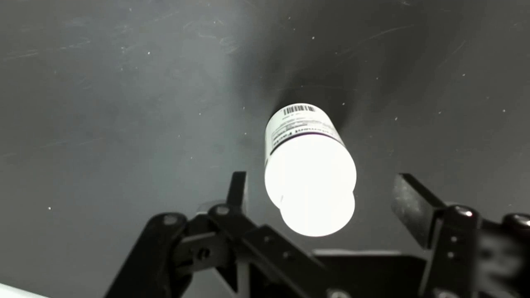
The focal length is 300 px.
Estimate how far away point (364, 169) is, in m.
0.270
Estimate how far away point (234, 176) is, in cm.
15.1
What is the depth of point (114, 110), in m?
0.243
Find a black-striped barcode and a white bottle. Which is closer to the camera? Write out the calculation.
Black-striped barcode: at (293, 109), depth ≈ 22.7 cm
White bottle: at (309, 166), depth ≈ 17.1 cm
Depths: 17.1 < 22.7
Closer to the camera: white bottle
